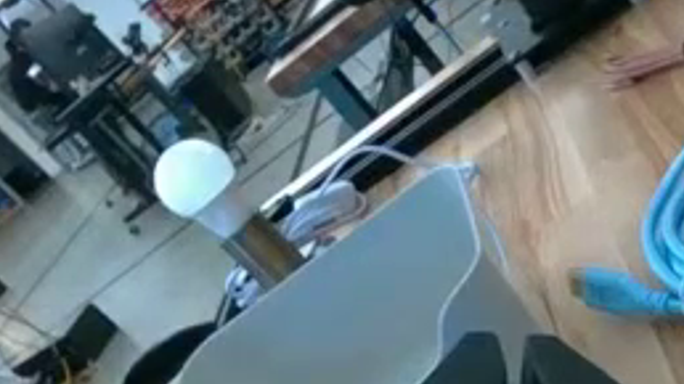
Tell me the distance between the camera and the spot at [650, 342]. Round it. 36 centimetres
What's the camera depth reading for the spot at [253, 107]? Round it. 616 centimetres
Check which of the spot at [369, 35] and the spot at [457, 117] is farther from the camera. The spot at [369, 35]
Out of the spot at [3, 342] and the spot at [253, 109], which one is the farther away? The spot at [253, 109]
How far would I have to move to get from the spot at [650, 342] to the spot at [3, 342] in a straight line? Round it. 487 centimetres
Camera distance of the spot at [181, 337]? Round it. 70 centimetres
For the log: distance between the spot at [369, 35] and the spot at [181, 337]? Round it. 123 centimetres
I'd like to know the distance between the spot at [457, 117] and the spot at [253, 109]. Round it. 547 centimetres
